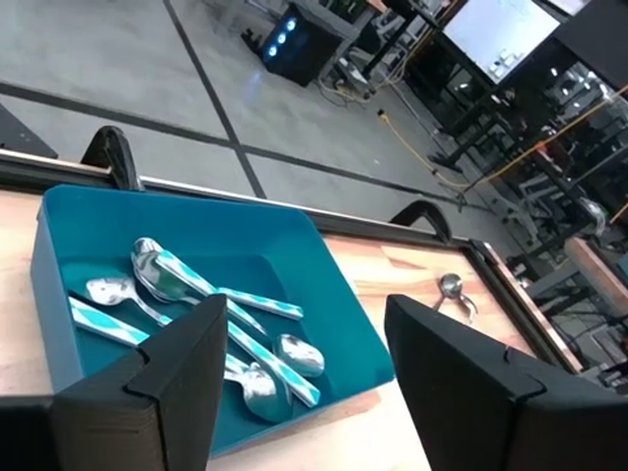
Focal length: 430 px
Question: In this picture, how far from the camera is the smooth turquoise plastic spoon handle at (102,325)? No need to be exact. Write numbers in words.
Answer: Two hundred ninety millimetres.

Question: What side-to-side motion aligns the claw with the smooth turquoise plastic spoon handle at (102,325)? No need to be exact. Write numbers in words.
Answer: One hundred twenty-four millimetres left.

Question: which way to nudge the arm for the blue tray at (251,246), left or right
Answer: Left.

